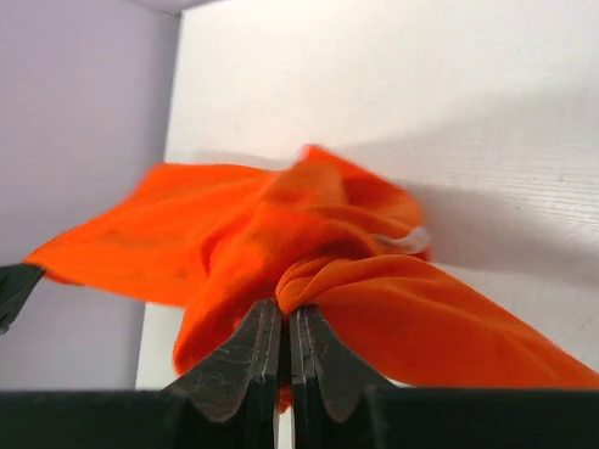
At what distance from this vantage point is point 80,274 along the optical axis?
1.574 feet

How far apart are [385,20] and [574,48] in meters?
0.198

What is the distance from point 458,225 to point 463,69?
5.69 inches

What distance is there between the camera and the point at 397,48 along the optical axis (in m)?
0.503

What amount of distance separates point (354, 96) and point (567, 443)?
1.747ft

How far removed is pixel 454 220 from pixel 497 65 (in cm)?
14.1

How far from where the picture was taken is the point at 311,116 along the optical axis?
0.582 m

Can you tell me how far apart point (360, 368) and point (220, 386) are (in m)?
0.026

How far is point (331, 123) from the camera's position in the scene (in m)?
0.557

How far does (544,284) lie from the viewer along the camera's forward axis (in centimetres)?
38.6

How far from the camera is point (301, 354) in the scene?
96 mm

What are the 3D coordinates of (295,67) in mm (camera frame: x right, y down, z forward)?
(-6, -197, 608)

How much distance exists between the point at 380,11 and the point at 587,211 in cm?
29.8

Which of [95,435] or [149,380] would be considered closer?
[95,435]

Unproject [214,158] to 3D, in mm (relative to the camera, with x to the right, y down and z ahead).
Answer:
(-125, -97, 712)

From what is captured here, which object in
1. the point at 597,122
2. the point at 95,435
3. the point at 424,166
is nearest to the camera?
the point at 95,435

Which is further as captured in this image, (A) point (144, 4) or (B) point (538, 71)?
(A) point (144, 4)

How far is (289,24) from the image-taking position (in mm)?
622

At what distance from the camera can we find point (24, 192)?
2.345ft

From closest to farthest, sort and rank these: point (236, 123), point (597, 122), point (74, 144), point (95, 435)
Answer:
1. point (95, 435)
2. point (597, 122)
3. point (236, 123)
4. point (74, 144)

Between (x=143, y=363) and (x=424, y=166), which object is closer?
(x=424, y=166)

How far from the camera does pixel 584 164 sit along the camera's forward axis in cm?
37.4

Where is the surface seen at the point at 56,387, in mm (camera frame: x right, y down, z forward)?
(-416, 280, 796)
